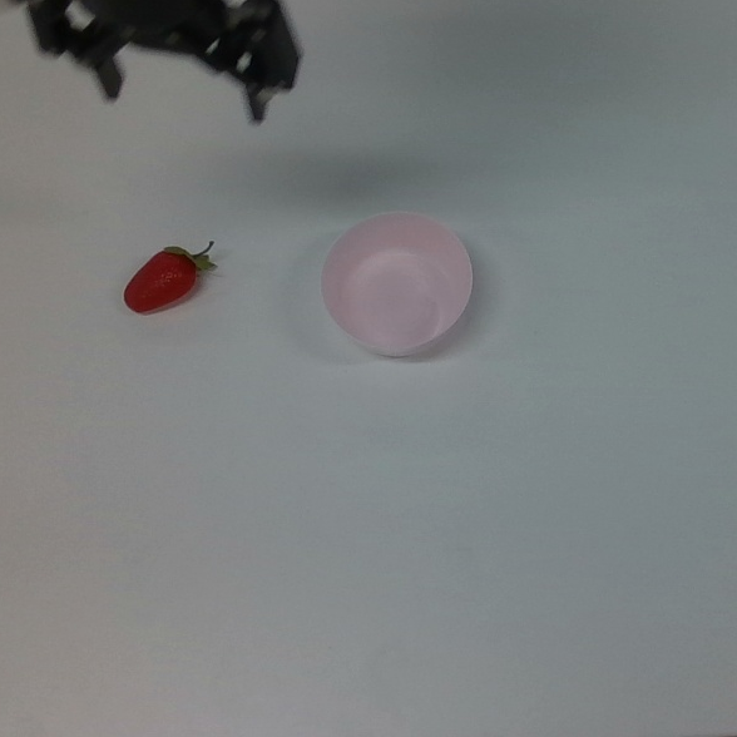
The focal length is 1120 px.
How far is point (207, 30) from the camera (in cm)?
63.3
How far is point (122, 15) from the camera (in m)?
0.587
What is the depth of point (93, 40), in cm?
65.7
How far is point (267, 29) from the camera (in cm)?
62.6
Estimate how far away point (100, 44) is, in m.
0.647
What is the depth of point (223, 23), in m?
0.630
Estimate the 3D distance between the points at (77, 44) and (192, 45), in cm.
8.6
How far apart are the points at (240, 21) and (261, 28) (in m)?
0.017
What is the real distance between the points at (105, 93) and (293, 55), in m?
0.130
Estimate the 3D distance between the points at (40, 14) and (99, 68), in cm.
5.3
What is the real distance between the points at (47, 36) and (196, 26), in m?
0.098
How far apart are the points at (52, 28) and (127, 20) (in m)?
0.087
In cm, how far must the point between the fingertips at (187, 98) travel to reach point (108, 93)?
4.8
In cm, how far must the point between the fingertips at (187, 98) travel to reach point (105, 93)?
4.9
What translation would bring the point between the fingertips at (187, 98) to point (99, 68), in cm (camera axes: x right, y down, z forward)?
-4.2, -1.2, -3.8
